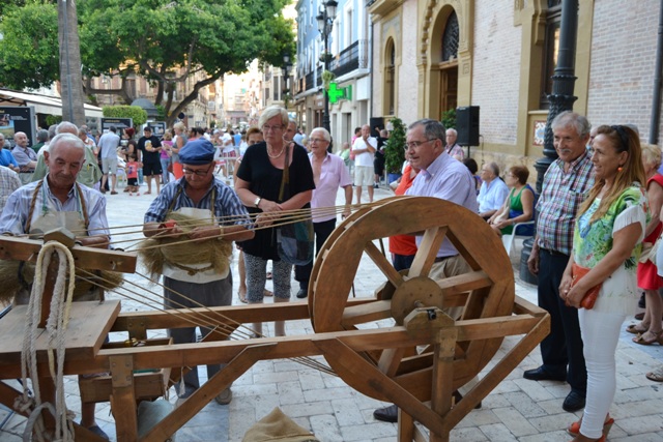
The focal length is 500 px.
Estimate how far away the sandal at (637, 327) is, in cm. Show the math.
Edges: (626, 329), (649, 327)
True size ≈ 19.1 cm
Size in the image = √((649 − 626)² + (329 − 327)²) = 23 px
Distance from the camera = focal length × true size / size in the image = 500 × 19.1 / 23 = 415.2 cm
